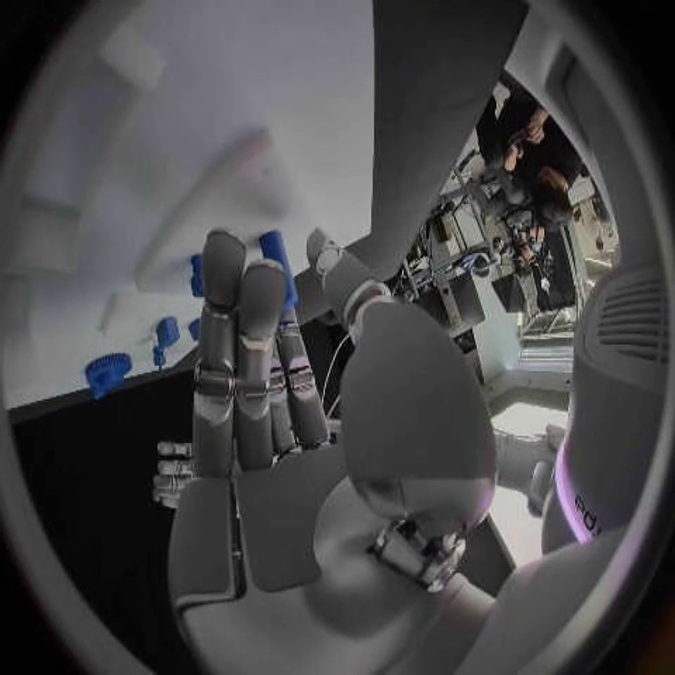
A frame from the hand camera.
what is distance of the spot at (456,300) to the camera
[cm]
roughly 113.6 cm
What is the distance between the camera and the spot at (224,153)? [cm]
roughly 5.5 cm
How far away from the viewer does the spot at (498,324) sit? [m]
roughly 2.717 m
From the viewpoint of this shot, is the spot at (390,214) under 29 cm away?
yes
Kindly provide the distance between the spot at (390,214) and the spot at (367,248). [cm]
roughly 7.2 cm
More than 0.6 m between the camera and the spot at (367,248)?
no
